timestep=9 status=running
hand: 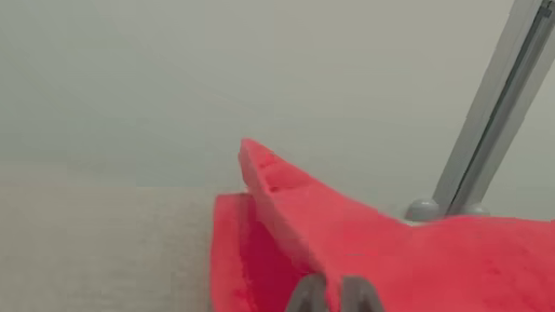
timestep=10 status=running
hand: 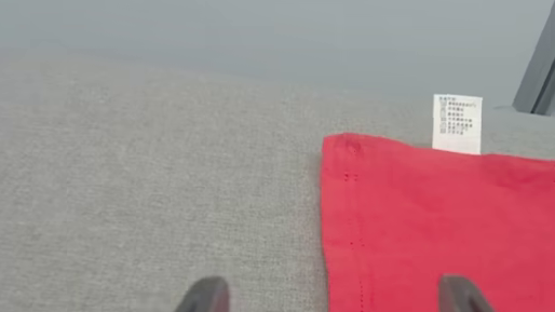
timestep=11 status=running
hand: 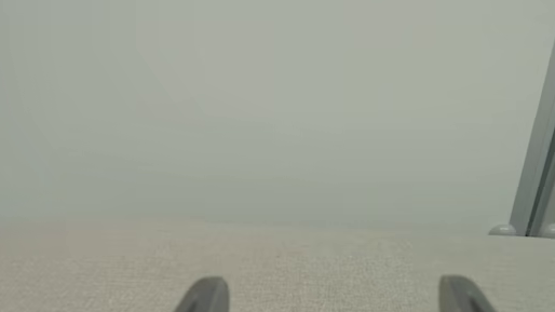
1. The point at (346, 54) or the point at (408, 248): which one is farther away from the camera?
The point at (346, 54) is further.
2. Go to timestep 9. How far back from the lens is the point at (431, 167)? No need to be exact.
0.62m, roughly.
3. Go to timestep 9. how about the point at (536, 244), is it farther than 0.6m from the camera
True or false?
false
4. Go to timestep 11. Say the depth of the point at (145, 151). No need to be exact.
0.73m from the camera.
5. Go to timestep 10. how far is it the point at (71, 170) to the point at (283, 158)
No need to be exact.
It's about 0.10m.
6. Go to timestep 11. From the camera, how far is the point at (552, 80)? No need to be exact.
Looks like 0.65m.
